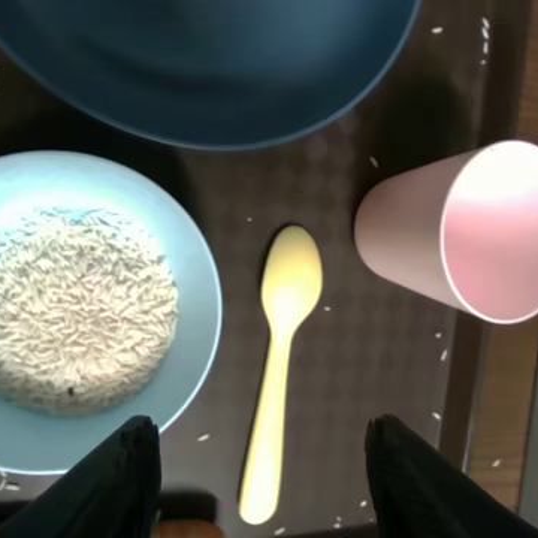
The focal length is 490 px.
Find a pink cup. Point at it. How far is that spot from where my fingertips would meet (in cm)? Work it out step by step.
Where the fingertips would meet: pixel (253, 441), depth ≈ 9.5 cm
Pink cup: pixel (467, 224), depth ≈ 25.7 cm
Ahead = object depth − fingertip depth = 25.7 − 9.5 = 16.2 cm
Right of the fingertips ≈ 11.1 cm
Down from the fingertips ≈ -5.8 cm
Distance = √(ahead² + right² + down²) = √(16.2² + 11.1² + (-5.8)²) = 20.5 cm
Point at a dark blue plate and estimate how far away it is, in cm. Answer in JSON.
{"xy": [206, 73], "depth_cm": 23.0}
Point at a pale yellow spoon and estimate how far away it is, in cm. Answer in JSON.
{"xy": [293, 263], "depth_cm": 25.1}
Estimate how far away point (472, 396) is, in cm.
31.4
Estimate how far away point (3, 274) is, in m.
0.203
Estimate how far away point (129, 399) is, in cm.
21.6
